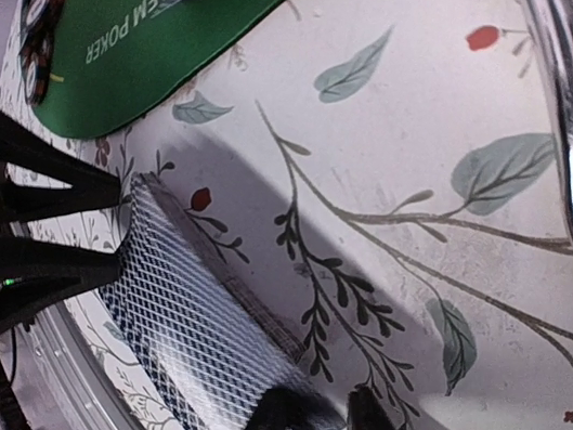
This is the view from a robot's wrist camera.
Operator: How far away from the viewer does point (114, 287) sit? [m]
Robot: 0.138 m.
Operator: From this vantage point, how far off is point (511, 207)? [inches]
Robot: 2.7 in.
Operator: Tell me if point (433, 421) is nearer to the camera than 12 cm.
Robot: Yes.
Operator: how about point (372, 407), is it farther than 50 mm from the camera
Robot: Yes.
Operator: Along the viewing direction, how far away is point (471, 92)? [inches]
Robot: 2.8 in.
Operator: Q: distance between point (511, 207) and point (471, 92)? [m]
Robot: 0.027 m.
